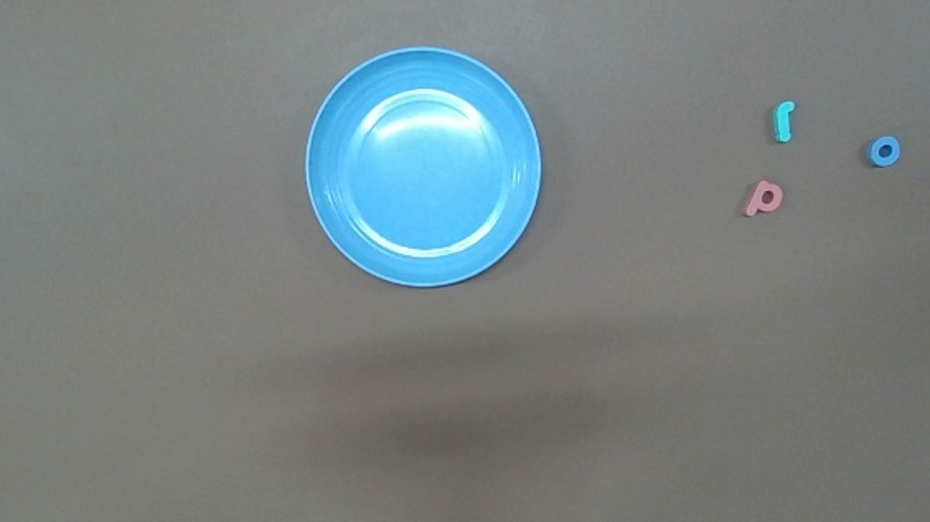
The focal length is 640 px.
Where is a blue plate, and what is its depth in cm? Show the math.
Location: (422, 147)
Edges: (423, 48), (423, 285)
Apparent size = 285 - 48 = 237 px
True size ≈ 19.8 cm
Distance from the camera = focal length · true size / apparent size = 640 · 19.8 / 237 = 53.5 cm
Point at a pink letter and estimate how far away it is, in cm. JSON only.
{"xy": [767, 196], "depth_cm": 56.0}
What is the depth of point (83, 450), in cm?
62.3
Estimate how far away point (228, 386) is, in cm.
60.7
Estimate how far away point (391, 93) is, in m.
0.54
